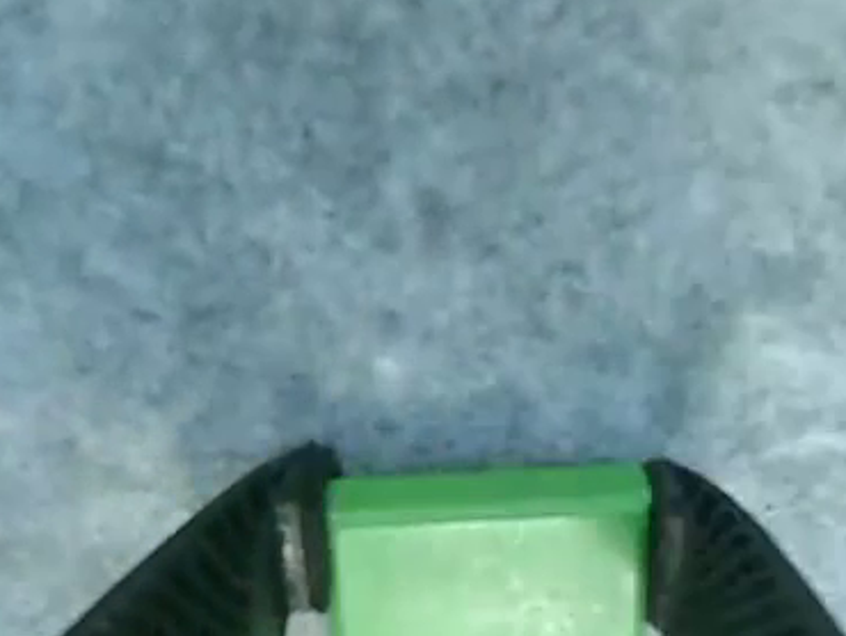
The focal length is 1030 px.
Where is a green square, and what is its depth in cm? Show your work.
Pixel: (490, 589)
Edges: (332, 617), (642, 606)
Size in the image = √((642 − 332)² + (617 − 606)²) = 310 px
Real size ≈ 3.3 cm
Distance from the camera = focal length × real size / size in the image = 1030 × 3.3 / 310 = 11.0 cm
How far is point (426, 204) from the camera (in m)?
0.108
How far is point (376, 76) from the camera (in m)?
0.103
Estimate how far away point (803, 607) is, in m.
0.094
